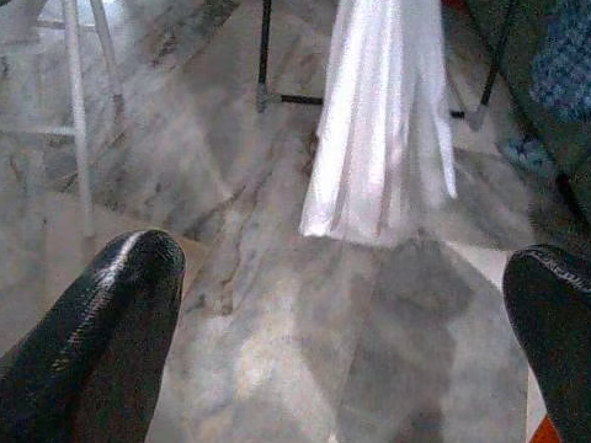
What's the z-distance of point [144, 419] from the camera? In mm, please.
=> approx. 85 millimetres
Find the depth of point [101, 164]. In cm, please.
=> approx. 99.4 centimetres
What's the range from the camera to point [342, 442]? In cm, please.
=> approx. 73.5 centimetres
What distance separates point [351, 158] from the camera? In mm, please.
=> approx. 705 millimetres
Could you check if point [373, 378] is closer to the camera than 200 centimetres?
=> yes
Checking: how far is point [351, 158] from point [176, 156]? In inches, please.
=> approx. 18.1 inches
